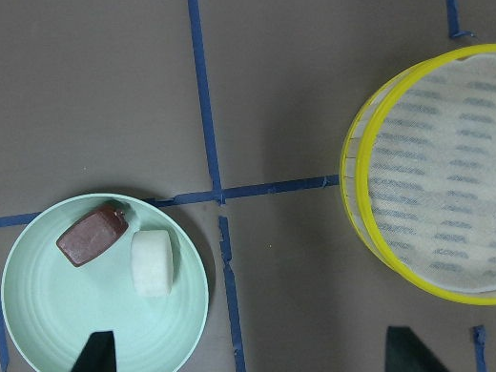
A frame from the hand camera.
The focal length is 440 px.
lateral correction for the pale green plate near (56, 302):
Left.
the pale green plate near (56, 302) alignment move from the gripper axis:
Left by 174 mm, down by 97 mm.
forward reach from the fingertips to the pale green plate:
280 mm.
